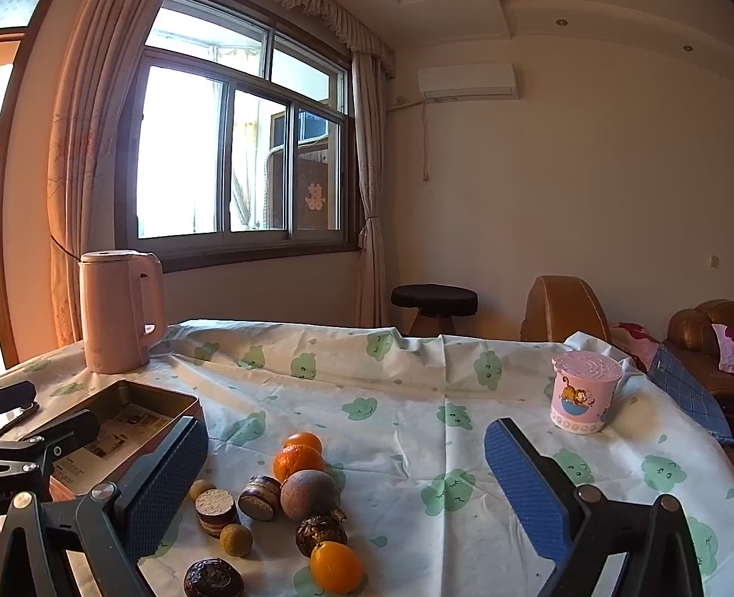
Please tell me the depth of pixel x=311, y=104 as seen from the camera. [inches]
Seen from the camera, pixel x=311, y=104 lies at a depth of 78.2 in.

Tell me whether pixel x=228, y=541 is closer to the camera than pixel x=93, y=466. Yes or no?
yes

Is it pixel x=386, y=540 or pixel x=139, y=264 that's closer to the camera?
From the camera's viewpoint, the closer of pixel x=386, y=540 and pixel x=139, y=264 is pixel x=386, y=540.

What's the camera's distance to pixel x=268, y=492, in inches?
In camera coordinates, pixel x=268, y=492 has a depth of 9.0 in.

